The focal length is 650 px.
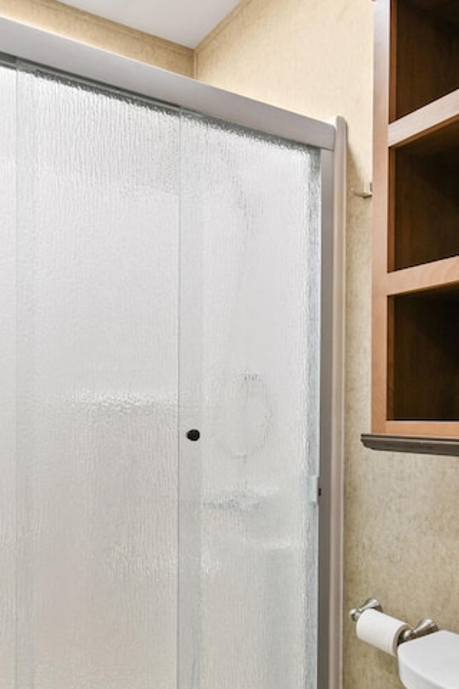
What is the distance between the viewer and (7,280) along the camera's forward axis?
1256mm

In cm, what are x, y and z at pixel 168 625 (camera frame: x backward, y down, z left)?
(-136, 62, 13)

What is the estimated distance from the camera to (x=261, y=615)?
58.9 inches

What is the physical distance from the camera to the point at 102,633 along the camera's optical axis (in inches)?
49.8

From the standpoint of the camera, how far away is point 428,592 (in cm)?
139

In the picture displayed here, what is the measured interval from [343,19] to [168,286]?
86 centimetres

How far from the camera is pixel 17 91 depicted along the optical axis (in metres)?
1.31

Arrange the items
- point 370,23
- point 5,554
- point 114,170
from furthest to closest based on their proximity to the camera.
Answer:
point 370,23, point 114,170, point 5,554

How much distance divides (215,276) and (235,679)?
3.09ft

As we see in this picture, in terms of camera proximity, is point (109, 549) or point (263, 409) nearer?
point (109, 549)

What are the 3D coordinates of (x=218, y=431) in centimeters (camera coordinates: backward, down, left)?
(-148, 21, 3)

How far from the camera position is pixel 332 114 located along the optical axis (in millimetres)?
1815

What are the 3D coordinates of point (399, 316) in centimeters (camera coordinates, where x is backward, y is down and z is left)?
(-131, -5, -33)

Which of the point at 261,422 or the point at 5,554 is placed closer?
the point at 5,554

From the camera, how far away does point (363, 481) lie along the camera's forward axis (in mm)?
1594

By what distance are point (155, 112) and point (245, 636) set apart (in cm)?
120

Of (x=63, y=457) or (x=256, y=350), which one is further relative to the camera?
(x=256, y=350)

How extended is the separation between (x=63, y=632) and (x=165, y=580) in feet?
0.81

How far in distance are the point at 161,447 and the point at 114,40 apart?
1.50 metres

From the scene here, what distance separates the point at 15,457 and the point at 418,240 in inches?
35.4

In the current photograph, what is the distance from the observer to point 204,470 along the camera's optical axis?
1.45 metres

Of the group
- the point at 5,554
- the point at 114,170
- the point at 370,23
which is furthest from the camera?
the point at 370,23

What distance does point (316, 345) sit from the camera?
167cm
